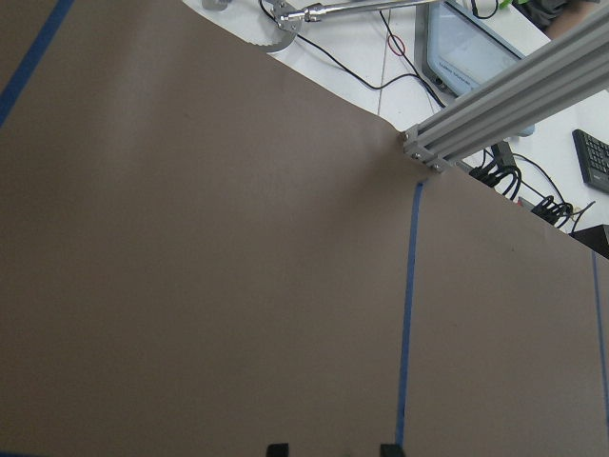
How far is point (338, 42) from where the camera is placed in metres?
0.717

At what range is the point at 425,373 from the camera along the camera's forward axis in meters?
0.441

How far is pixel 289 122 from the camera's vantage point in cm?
42.1

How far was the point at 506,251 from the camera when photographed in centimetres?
56.7

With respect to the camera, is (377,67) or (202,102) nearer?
(202,102)

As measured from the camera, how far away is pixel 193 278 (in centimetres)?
32.6

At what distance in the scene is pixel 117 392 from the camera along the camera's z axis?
28.1cm

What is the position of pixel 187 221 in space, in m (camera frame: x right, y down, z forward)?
(-0.089, -0.007, 0.335)

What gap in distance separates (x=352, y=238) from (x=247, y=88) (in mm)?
171

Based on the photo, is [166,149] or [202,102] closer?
[166,149]

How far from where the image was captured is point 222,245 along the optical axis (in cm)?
34.7

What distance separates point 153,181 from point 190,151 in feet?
0.135

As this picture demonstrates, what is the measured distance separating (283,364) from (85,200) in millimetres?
190

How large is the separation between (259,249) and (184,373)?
0.368 ft

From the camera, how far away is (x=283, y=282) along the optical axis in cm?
37.2

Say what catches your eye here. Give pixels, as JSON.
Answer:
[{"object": "aluminium post", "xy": [503, 104]}]

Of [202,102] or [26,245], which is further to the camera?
[202,102]

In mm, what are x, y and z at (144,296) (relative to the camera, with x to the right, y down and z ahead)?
(-110, 45, 303)
